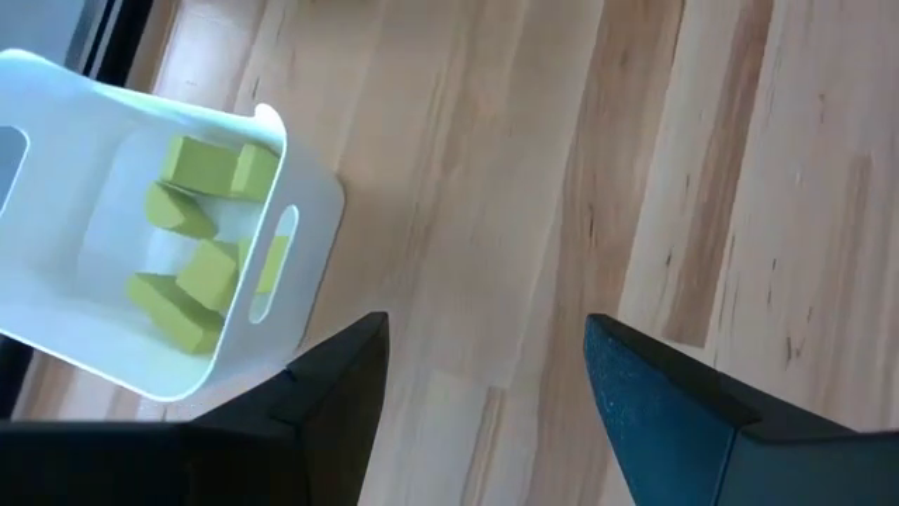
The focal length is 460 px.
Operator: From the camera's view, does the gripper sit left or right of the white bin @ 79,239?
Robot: Right
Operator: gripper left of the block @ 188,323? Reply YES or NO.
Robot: NO
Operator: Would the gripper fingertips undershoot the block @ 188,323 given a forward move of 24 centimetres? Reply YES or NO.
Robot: NO
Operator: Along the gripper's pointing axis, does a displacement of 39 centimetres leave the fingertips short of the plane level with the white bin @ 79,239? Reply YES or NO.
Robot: NO
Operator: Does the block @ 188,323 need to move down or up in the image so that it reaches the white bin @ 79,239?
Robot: Up
